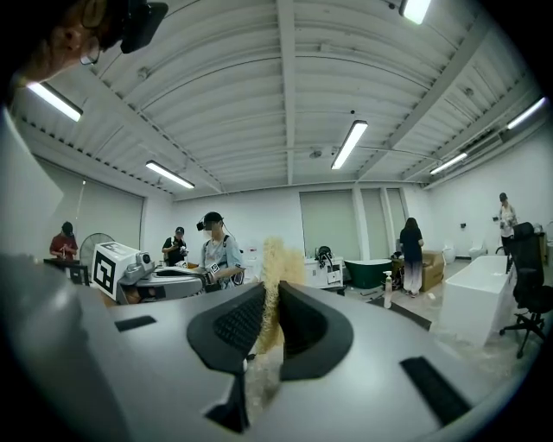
### Estimate depth: the spot at (221,187).
3.36 m.

### the spot at (311,283) further from lens than the spot at (172,192)
Write 1 for yes and 0 for no.
0

### Estimate, in the real 3D scene, the distance from the spot at (172,192) to the spot at (221,187).
1.83 m.

### camera distance: the spot at (192,278) less than the spot at (305,182)? Write 1 for yes and 0 for no.
1

